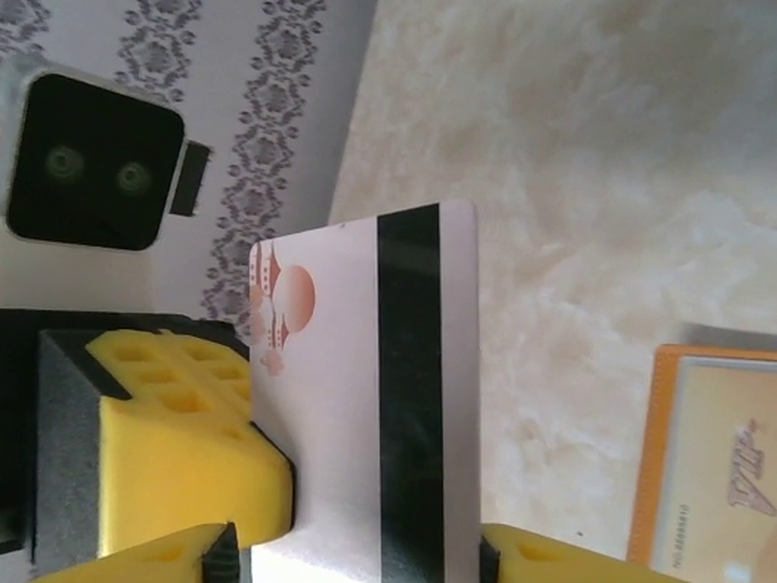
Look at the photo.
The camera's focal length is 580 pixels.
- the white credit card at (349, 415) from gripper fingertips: 2.2 centimeters
